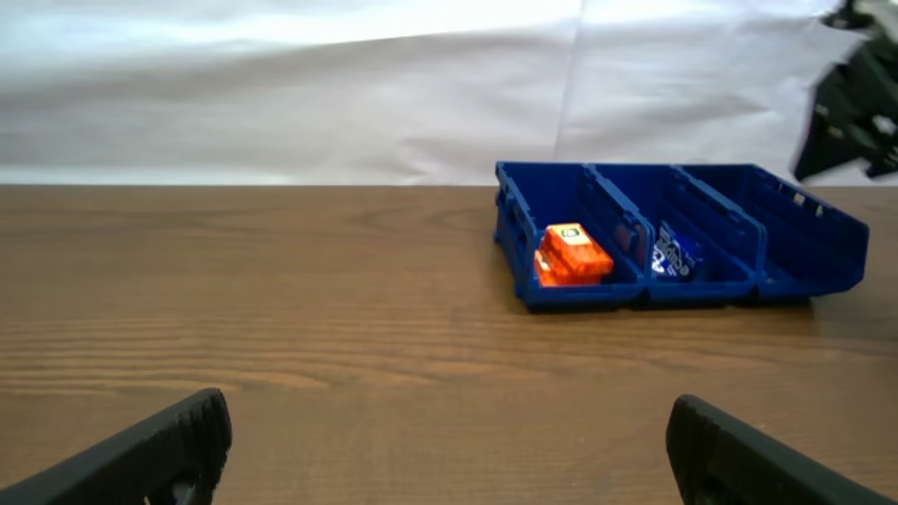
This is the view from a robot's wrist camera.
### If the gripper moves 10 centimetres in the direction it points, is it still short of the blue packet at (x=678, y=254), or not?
yes

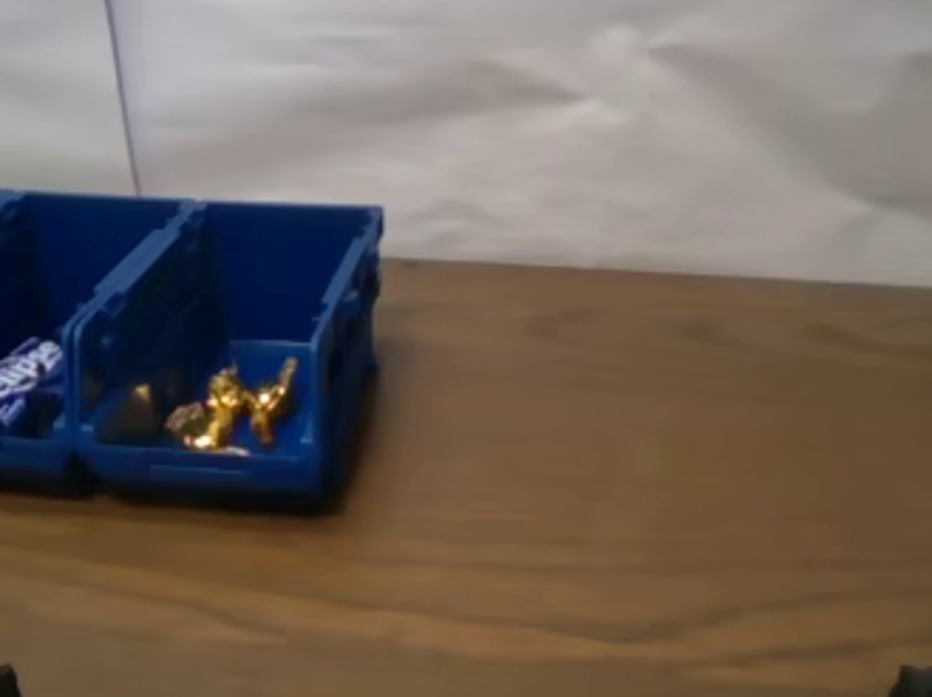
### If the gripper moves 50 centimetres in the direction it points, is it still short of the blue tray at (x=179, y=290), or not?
no

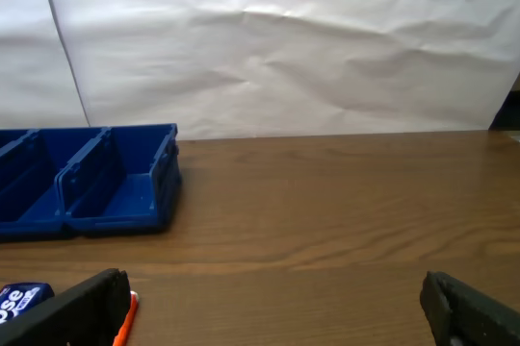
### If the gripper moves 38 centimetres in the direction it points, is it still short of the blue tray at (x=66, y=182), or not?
no

